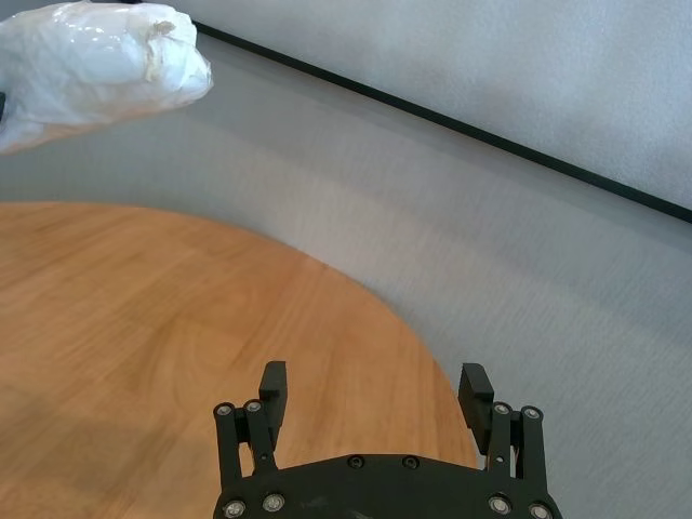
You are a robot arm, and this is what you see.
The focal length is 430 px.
hey which is further back, point [600, 482] or point [350, 491]
=> Point [600, 482].
How far off is point [420, 52] from point [350, 491]?
=> 0.491m.
Is point [262, 208] at less than 1.6m from the camera?
=> Yes.
Range to point [1, 302]?
=> 0.357m.
